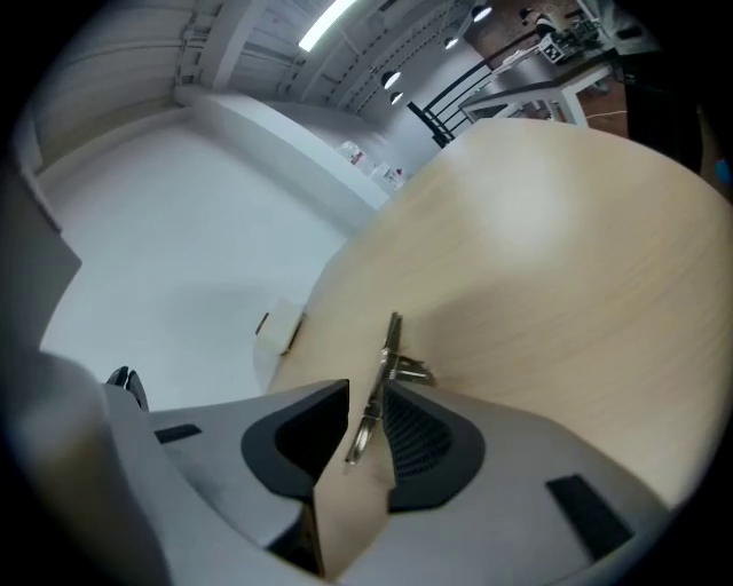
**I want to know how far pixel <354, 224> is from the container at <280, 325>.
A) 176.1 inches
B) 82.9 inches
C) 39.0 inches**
C

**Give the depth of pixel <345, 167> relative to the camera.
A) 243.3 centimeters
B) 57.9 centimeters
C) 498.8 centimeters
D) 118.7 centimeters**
D

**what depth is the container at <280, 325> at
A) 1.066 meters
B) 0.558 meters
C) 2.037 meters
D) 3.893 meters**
B

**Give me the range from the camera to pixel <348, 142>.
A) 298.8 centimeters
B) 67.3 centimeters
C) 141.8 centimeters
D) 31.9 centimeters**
C

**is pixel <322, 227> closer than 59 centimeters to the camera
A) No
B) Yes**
A

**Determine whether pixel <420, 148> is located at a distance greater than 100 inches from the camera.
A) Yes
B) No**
A

